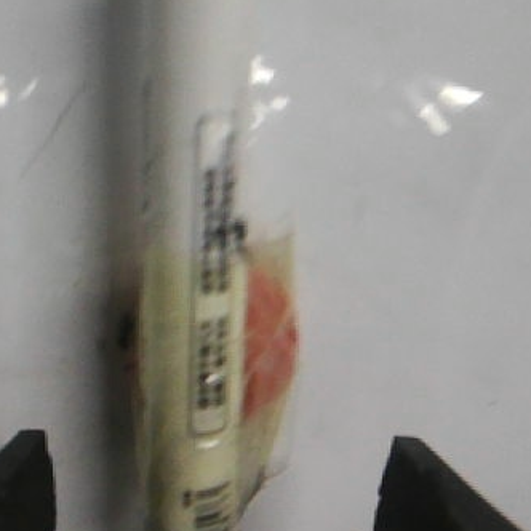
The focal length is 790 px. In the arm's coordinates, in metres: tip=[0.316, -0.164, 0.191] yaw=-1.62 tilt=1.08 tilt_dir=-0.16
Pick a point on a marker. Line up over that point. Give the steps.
Marker: pixel (199, 315)
Spot straight below the gripper: (215, 498)
Gap right in the image ≈ -0.009 m
Gap up in the image ≈ 0.017 m
Image right, in the arm's axes = (cos(yaw), sin(yaw)) = (cos(-1.62), sin(-1.62)) = (-0.049, -0.999)
Image up, in the arm's axes = (-sin(yaw), cos(yaw)) = (0.999, -0.049)
Move = gap right × image right + gap up × image up = -0.009 × (-0.049, -0.999) + 0.017 × (0.999, -0.049) = (0.017, 0.008) m
New position = tip + move = (0.316, -0.164) + (0.017, 0.008) = (0.333, -0.156) m
Length of the move = √(0.017² + 0.008²) = 0.019 m
Lined up to begin with (within 0.02 m)? 0.019 < 0.02, so yes
